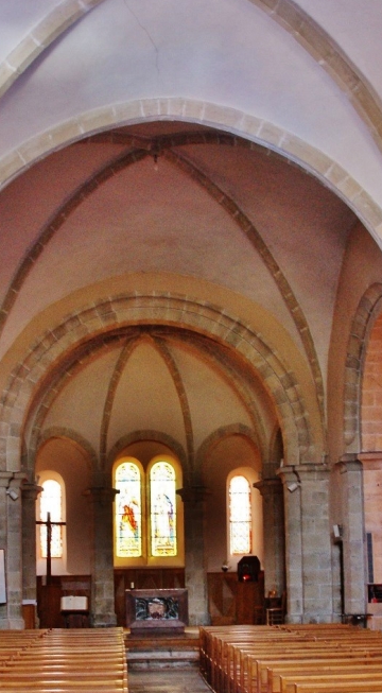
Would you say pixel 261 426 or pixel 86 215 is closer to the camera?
pixel 86 215

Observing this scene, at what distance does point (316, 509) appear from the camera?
64.6ft

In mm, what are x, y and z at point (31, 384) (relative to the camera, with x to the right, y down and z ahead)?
(-2978, 717, 19823)

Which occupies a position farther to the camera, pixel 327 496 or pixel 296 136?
pixel 327 496

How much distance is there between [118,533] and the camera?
28964 mm

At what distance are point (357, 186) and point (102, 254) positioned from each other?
753 cm

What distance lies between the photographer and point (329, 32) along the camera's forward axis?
40.4 ft

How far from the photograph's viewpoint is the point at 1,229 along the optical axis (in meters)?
17.8

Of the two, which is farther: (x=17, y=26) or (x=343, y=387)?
(x=343, y=387)

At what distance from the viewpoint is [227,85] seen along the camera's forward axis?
46.7 feet

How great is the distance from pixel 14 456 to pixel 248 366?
627cm

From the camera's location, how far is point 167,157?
18132 mm

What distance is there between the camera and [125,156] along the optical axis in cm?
1784

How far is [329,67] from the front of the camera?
12585 millimetres

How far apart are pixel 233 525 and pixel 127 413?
4.30 metres

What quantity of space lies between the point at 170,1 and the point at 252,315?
29.2ft

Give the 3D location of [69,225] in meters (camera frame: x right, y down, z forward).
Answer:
(-2.14, -2.10, 19.04)

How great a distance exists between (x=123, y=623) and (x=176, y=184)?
12.4 m

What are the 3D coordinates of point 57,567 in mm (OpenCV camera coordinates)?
(-3591, 5937, 28169)

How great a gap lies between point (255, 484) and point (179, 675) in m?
9.42

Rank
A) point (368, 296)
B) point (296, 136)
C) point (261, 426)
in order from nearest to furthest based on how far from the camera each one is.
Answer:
1. point (296, 136)
2. point (368, 296)
3. point (261, 426)

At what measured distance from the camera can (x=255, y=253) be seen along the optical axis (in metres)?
19.8

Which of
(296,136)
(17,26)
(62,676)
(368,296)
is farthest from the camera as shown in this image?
(368,296)
